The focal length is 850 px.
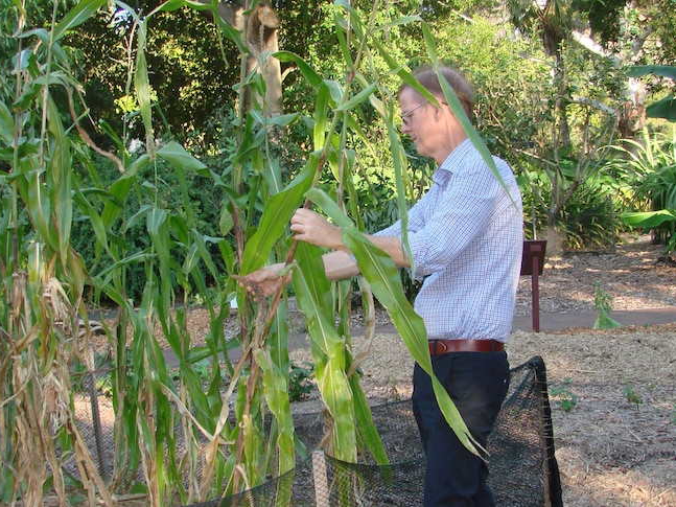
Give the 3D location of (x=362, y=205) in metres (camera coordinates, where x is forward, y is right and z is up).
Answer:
(9.09, 0.26, 0.52)

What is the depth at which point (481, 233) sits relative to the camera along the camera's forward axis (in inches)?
89.8

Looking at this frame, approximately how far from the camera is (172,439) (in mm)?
2627

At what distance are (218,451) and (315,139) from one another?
3.11 ft

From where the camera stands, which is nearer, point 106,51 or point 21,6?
point 21,6

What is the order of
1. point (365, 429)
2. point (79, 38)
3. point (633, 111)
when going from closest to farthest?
1. point (365, 429)
2. point (79, 38)
3. point (633, 111)

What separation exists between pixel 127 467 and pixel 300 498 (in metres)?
0.65

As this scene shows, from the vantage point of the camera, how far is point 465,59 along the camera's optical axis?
1491cm

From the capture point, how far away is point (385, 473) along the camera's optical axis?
229 centimetres

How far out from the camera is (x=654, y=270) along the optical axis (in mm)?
11976

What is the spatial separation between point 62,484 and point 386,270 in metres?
1.15

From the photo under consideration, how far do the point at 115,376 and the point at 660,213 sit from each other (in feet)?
31.3

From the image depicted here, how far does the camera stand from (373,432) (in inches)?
85.8

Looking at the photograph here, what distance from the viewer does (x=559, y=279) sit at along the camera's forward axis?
1147 cm

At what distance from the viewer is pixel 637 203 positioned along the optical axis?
49.3 ft

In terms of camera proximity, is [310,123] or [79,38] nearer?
[310,123]

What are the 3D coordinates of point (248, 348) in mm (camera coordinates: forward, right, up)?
(2119, -225, -238)

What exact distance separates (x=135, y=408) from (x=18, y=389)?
1.63 feet

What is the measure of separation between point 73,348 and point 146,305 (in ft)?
0.99

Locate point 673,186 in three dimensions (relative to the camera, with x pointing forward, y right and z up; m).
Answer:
(11.89, 4.67, 0.93)

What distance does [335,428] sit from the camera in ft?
6.59

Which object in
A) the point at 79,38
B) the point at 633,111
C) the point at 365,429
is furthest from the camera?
the point at 633,111

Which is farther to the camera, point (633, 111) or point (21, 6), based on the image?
point (633, 111)
